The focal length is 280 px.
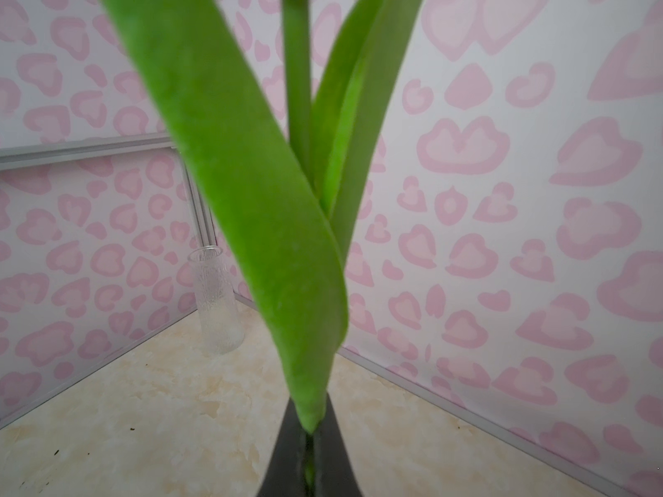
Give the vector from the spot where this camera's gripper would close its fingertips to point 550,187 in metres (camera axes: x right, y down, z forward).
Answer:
(0.246, -0.113, 0.234)

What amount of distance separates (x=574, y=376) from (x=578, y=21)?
36.6cm

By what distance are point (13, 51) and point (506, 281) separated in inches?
32.08

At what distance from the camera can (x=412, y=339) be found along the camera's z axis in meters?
0.493

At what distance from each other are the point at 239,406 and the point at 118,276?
408 mm

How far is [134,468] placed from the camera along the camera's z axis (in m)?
0.371

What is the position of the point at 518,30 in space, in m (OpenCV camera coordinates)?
(0.186, -0.206, 0.301)

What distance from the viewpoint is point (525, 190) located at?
0.340 meters

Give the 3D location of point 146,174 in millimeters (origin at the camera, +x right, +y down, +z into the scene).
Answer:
(-428, -160, 604)

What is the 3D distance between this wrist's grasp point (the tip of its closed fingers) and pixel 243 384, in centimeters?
46.6

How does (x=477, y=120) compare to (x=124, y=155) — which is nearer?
(x=477, y=120)

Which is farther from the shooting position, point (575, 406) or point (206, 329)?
point (206, 329)

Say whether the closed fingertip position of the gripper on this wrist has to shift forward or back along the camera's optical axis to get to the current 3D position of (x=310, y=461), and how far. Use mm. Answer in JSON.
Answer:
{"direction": "back", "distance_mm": 25}

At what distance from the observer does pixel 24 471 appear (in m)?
0.362

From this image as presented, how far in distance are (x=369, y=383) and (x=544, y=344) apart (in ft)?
0.851

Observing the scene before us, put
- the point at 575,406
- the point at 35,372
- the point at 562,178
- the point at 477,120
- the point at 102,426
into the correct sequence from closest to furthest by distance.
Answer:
1. the point at 562,178
2. the point at 477,120
3. the point at 575,406
4. the point at 102,426
5. the point at 35,372

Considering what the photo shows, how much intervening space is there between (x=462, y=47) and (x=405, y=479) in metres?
0.498

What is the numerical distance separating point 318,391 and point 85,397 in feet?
2.074

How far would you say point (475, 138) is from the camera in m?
0.350

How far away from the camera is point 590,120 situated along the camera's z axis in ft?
0.966

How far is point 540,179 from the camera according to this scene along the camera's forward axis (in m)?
0.330

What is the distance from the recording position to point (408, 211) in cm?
42.4

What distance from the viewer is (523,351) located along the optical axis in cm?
39.9

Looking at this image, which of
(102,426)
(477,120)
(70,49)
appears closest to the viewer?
(477,120)

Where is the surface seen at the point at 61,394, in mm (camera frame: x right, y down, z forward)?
(-504, 255, 472)

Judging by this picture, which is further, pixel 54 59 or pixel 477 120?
pixel 54 59

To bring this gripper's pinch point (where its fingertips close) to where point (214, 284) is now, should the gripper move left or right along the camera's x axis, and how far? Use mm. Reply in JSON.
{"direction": "left", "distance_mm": 216}
